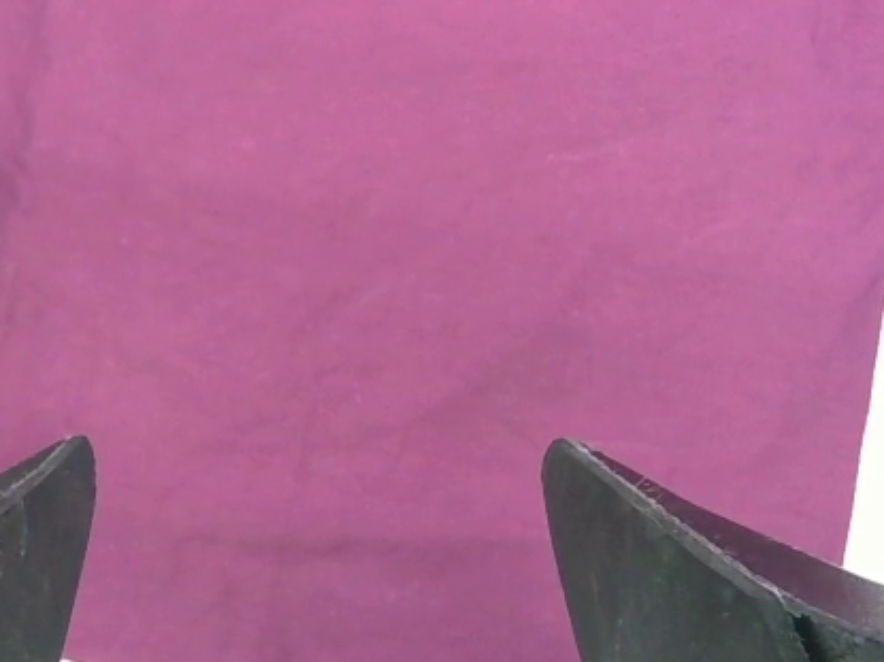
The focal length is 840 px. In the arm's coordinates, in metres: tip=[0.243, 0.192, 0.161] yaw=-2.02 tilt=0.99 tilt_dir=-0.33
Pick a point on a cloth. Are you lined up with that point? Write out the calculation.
Cloth: pixel (324, 175)
Going straight down, the gripper lands at: (393, 455)
Error right in the image ≈ -0.023 m
Error up in the image ≈ 0.099 m
Image right, in the arm's axes = (cos(yaw), sin(yaw)) = (cos(-2.02), sin(-2.02)) = (-0.434, -0.901)
Image up, in the arm's axes = (-sin(yaw), cos(yaw)) = (0.901, -0.434)
Move = error right × image right + error up × image up = -0.023 × (-0.434, -0.901) + 0.099 × (0.901, -0.434) = (0.099, -0.022) m
Target = tip + move = (0.243, 0.192) + (0.099, -0.022) = (0.342, 0.170) m
Length of the move = √(0.099² + (-0.022)²) = 0.101 m
Lined up (within 0.02 m)? 0.101 ≥ 0.02, so no
